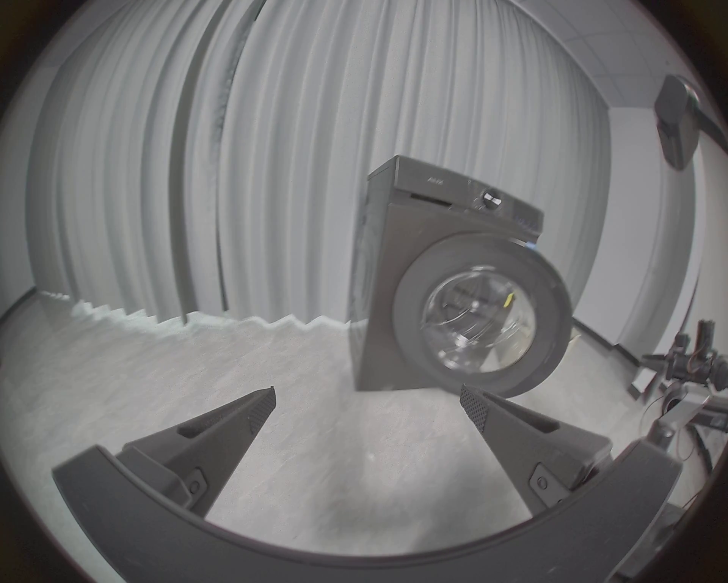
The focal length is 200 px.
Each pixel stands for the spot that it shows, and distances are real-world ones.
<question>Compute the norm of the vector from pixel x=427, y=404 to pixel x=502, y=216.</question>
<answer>762 mm</answer>
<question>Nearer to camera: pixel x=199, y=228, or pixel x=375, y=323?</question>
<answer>Pixel x=375, y=323</answer>
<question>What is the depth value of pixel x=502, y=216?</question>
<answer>497 mm</answer>
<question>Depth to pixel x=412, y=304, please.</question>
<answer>554 mm</answer>
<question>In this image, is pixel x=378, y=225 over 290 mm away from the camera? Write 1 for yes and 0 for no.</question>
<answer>1</answer>
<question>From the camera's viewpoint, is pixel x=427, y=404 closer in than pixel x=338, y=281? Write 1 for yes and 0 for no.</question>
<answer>1</answer>
